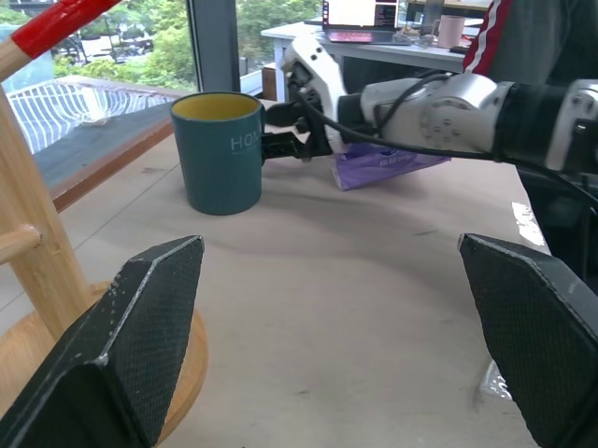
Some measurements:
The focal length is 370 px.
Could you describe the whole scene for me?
A pale work surface stands by a window, with greenery and a white railing visible outside. A white and black robot arm reaches in from the right towards a dark green mug, with a purple packet lying behind the arm. A wooden object with a round base is on the left, and a laptop sits on a desk in the background.

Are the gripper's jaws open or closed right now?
The gripper's jaws are open, with a wide gap between them.

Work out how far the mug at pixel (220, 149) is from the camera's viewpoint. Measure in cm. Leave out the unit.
30.5

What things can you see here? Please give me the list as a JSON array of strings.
["dark gripper fingers", "green mug with a yellow inside", "white and black robot arm", "purple packet", "wooden object with a round base", "red cylindrical piece", "laptop", "desk", "window", "trees", "white railing"]

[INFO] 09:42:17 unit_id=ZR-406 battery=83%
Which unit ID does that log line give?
The unit ID in the log line is ZR-406.

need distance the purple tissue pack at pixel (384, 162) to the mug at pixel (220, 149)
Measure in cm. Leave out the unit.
16.5

